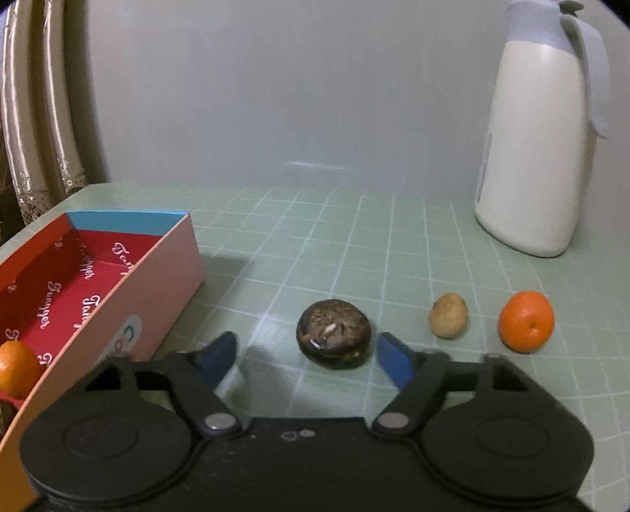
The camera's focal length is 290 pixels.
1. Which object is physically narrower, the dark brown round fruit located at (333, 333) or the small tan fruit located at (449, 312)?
The small tan fruit.
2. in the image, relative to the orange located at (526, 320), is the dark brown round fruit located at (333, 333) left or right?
Left.
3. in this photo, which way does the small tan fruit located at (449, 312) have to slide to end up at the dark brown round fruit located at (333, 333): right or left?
Left.
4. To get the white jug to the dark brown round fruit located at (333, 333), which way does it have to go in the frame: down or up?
Down.
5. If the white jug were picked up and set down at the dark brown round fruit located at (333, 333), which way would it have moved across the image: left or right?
Left.
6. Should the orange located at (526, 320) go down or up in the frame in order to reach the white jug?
Up.
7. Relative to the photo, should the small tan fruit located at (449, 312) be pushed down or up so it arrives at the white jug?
Up.
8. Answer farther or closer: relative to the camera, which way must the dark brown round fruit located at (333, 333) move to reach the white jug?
Farther.
